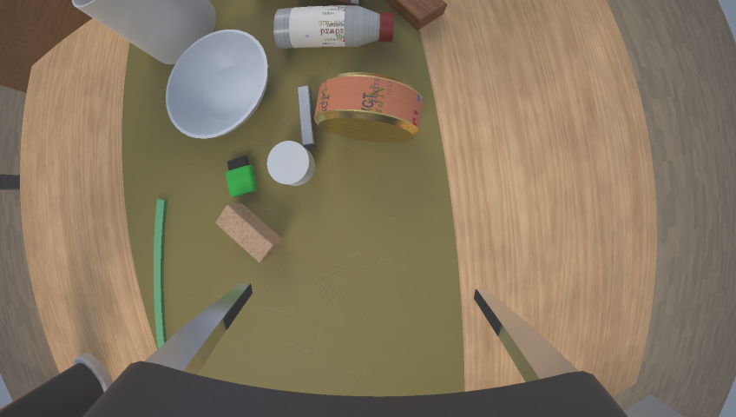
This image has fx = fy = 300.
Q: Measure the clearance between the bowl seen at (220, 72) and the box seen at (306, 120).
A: 0.028 m
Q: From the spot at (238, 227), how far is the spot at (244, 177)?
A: 0.051 m
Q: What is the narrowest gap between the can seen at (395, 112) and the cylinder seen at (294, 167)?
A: 0.022 m
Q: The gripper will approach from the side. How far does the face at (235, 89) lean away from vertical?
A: 90°
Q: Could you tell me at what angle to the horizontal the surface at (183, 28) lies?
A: 90°
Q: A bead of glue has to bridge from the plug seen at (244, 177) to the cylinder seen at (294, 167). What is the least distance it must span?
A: 0.022 m
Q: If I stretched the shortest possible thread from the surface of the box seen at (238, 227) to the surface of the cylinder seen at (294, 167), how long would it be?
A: 0.043 m
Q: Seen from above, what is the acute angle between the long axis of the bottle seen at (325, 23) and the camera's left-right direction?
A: 2°
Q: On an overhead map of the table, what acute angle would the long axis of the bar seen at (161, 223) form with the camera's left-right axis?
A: 81°
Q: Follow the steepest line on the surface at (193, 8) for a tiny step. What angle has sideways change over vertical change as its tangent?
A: 0°
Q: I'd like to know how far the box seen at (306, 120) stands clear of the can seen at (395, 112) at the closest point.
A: 0.012 m
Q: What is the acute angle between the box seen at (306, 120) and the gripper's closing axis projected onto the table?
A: 81°
